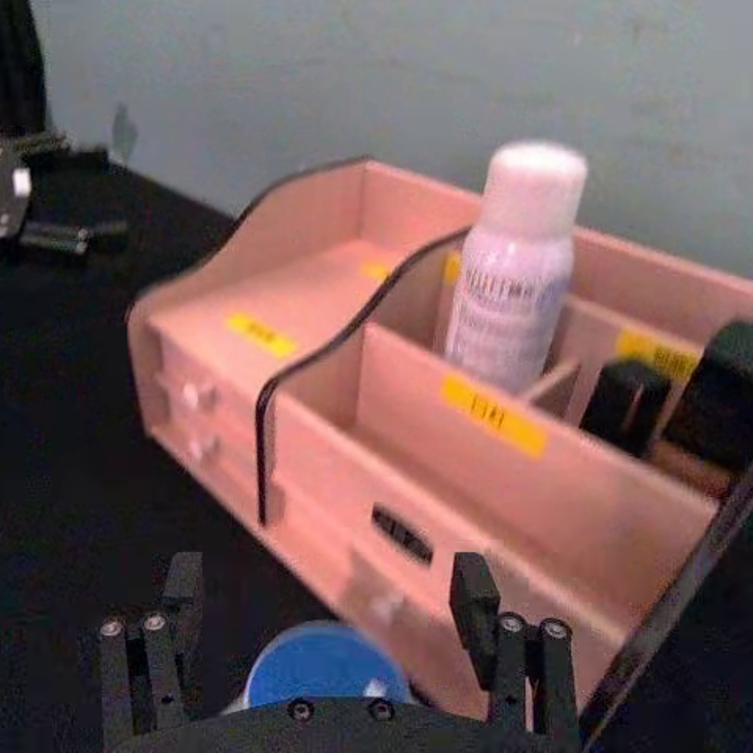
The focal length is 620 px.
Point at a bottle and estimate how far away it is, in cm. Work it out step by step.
Location: (516, 265)
Opposite edges: (481, 380), (552, 143)
Size in the image = sqrt((552 - 481)^2 + (380 - 143)^2) = 247 px
Real size: about 9.8 cm
Depth = focal length * real size / size in the image = 620 * 9.8 / 247 = 24.6 cm
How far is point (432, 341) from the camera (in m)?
0.347
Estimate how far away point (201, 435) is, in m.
0.357
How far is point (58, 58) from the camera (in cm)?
85.7
